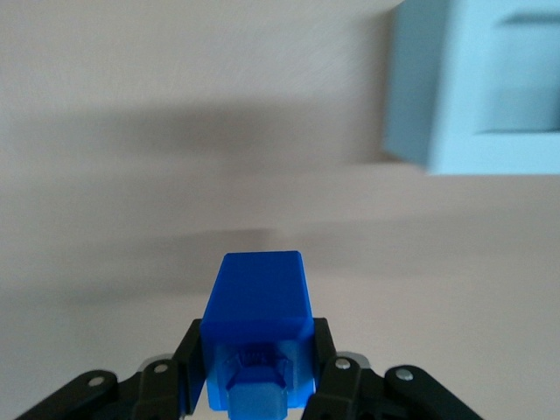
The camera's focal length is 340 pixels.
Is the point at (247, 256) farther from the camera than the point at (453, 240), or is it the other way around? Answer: The point at (453, 240)
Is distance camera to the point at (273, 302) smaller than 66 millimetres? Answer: No
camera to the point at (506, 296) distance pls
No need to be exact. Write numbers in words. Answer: Two hundred eighty-six millimetres
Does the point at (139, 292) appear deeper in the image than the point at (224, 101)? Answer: Yes
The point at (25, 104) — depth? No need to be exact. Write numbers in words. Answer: Two hundred twenty-three millimetres
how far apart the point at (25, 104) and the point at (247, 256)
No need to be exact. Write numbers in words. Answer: One hundred eighty-three millimetres
